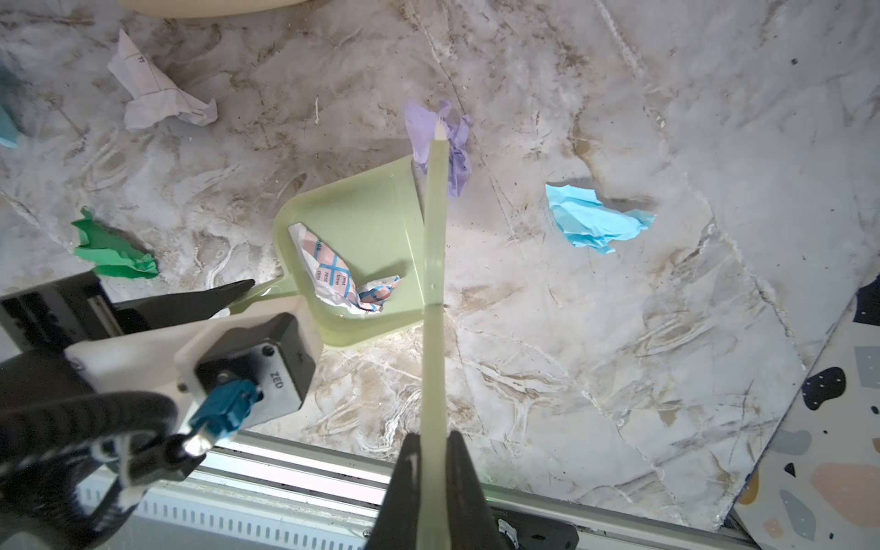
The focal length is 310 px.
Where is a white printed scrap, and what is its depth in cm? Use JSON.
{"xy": [160, 100], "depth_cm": 22.9}
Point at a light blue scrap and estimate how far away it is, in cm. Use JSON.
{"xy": [591, 224], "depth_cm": 25.6}
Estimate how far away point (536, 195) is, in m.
0.261
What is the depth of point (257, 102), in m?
0.250
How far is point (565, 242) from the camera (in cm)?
27.1
